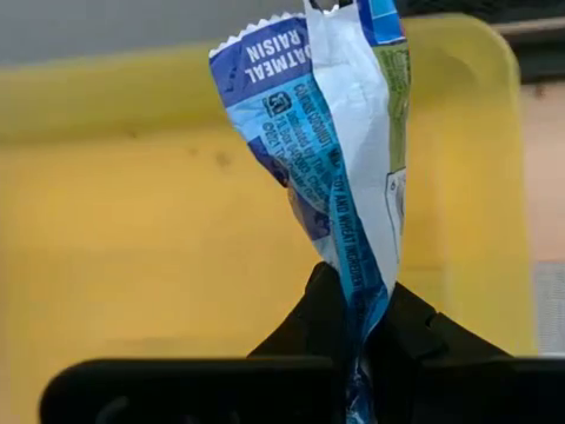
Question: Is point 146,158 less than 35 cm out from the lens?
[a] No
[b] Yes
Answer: [b]

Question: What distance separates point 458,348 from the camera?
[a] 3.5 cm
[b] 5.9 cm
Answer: [b]

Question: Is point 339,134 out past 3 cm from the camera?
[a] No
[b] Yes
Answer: [b]

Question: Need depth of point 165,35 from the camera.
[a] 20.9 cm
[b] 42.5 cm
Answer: [a]

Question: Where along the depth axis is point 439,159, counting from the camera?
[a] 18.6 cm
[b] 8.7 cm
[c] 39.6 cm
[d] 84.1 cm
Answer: [a]

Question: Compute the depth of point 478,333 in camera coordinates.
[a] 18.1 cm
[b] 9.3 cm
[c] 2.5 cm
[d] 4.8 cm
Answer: [a]

